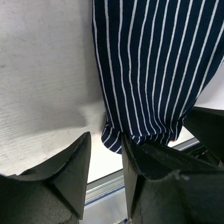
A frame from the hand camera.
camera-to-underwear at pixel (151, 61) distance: 12.5 cm
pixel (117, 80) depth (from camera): 12.3 cm
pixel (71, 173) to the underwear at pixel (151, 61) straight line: 8.8 cm
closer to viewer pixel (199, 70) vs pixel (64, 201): Pixel (64, 201)
